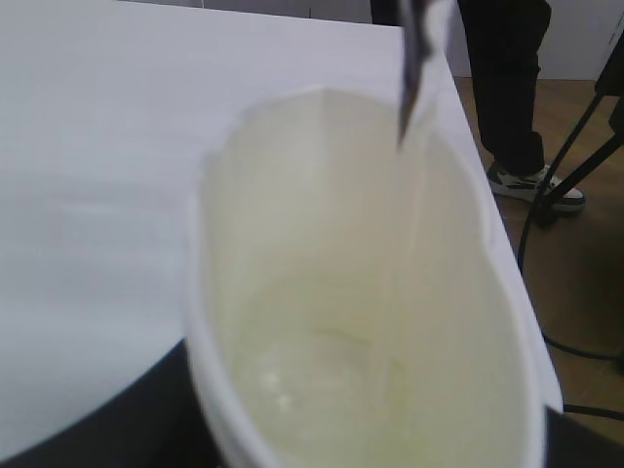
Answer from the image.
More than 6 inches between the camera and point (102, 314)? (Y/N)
Y
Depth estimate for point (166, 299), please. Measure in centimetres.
Approximately 21.9 centimetres
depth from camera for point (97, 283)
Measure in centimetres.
Approximately 22.3 centimetres
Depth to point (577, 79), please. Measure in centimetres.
Approximately 175.6 centimetres
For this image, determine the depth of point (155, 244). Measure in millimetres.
Approximately 243 millimetres
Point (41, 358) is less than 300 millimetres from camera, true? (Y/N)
Y
